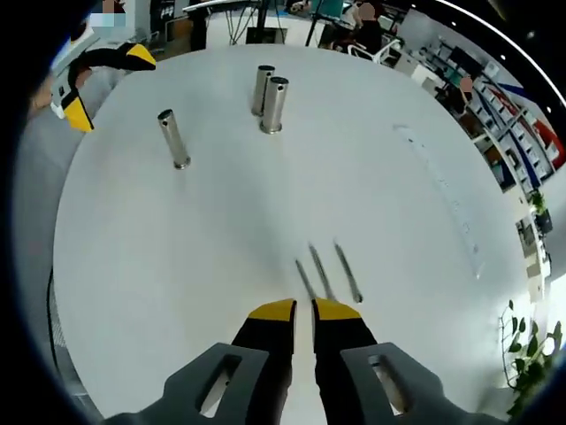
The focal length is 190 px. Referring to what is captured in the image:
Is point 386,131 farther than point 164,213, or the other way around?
point 386,131

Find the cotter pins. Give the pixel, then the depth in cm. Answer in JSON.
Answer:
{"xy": [322, 274], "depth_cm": 13.9}

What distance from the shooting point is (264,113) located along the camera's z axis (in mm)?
172

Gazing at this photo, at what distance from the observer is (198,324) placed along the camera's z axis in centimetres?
10.4

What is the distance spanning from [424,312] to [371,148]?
0.204 m

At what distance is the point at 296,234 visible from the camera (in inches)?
5.85

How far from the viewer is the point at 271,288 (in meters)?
0.127

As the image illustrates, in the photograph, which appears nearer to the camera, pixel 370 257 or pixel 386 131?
pixel 370 257

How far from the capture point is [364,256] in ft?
0.497

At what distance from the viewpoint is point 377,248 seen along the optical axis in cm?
15.7

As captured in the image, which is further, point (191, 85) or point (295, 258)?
point (191, 85)

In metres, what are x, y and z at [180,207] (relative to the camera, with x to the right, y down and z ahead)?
(-0.095, -0.007, 0.137)

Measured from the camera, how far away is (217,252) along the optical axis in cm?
13.0

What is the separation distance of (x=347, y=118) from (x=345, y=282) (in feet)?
0.722

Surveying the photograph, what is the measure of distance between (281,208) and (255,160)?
0.185 feet

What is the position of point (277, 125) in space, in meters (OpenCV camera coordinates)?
(-0.019, -0.100, 0.190)

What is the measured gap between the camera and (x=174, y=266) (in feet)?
0.385

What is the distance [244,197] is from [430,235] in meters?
0.208
